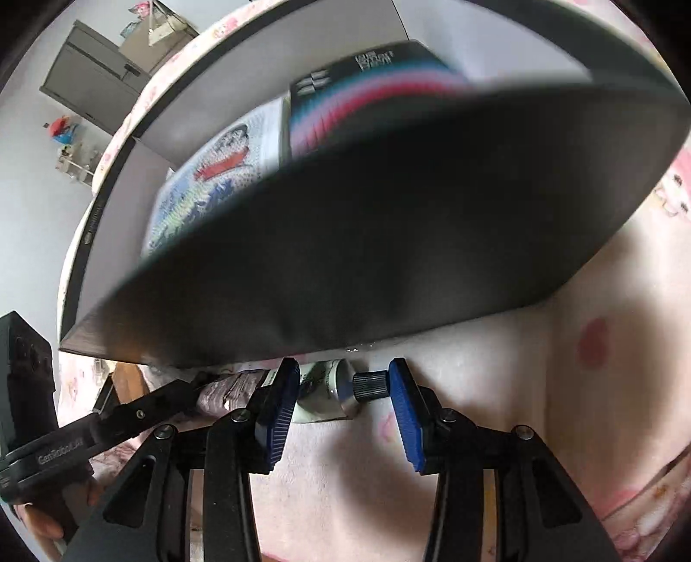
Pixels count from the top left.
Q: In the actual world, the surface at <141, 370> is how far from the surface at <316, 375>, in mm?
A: 212 millimetres
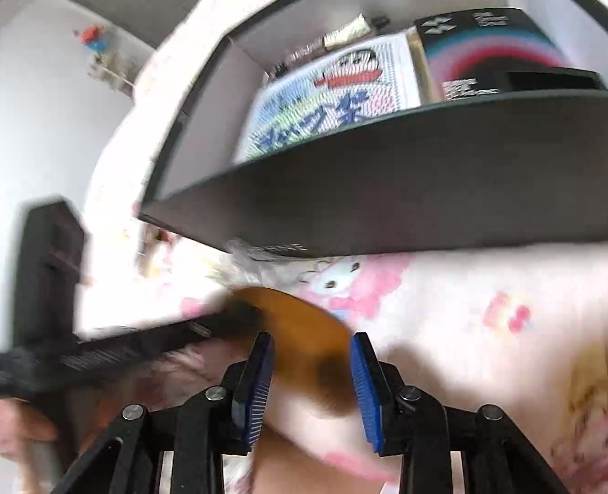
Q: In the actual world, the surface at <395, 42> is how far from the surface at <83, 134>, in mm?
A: 2542 millimetres
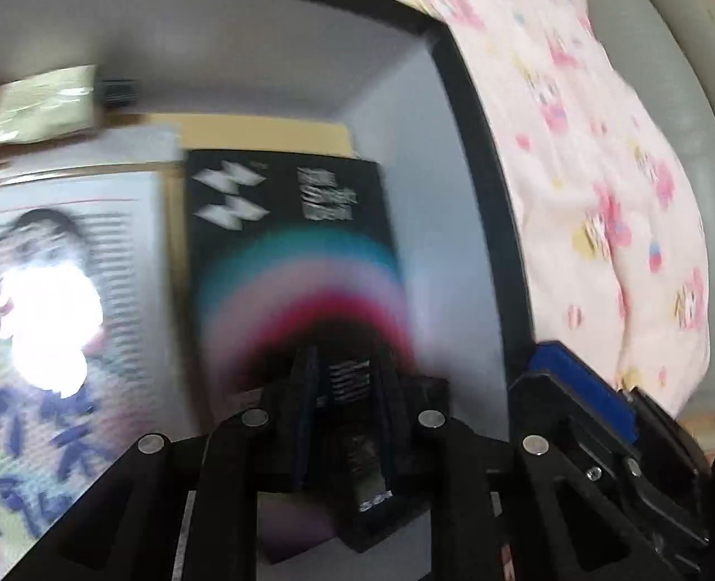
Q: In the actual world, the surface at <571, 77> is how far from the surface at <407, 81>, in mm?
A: 356 millimetres
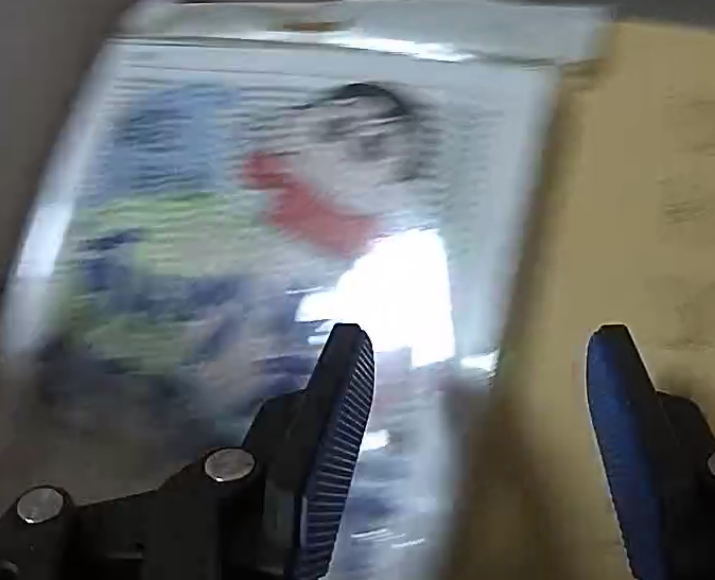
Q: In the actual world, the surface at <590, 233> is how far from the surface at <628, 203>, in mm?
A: 14 millimetres
